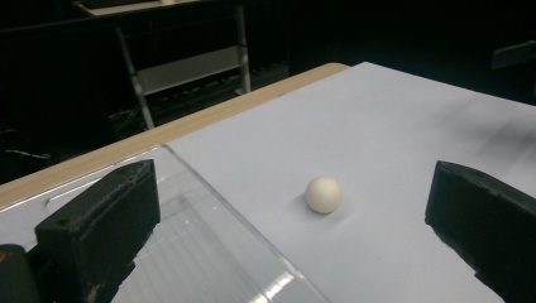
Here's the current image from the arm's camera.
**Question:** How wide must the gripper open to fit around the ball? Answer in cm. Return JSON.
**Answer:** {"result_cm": 4.1}

